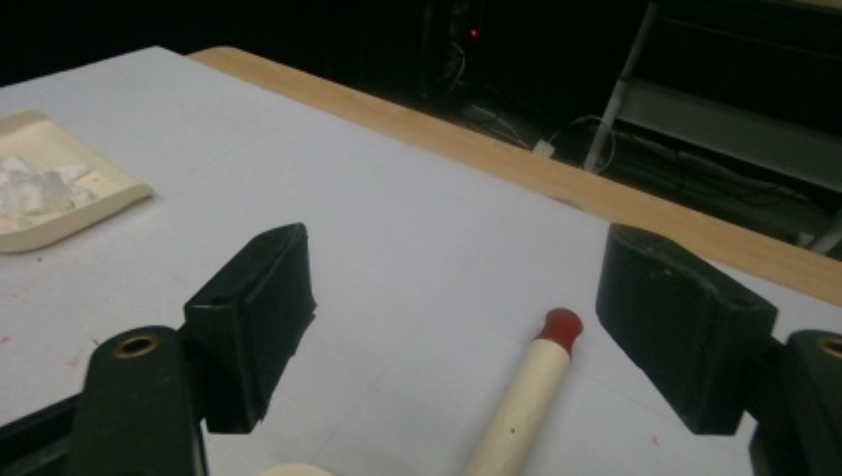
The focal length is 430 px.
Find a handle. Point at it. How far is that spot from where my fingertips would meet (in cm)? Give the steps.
Where the fingertips would meet: at (454, 262), depth ≈ 11.2 cm
Handle: at (521, 397), depth ≈ 20.8 cm
Ahead = object depth - fingertip depth = 20.8 - 11.2 = 9.6 cm
Right of the fingertips ≈ 4.0 cm
Down from the fingertips ≈ 7.1 cm
Straight-line distance = sqrt(ahead^2 + right^2 + down^2) = sqrt(9.6^2 + 4.0^2 + 7.1^2) = 12.6 cm
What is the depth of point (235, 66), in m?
0.563
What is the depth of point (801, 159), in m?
1.268
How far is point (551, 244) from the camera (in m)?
0.321
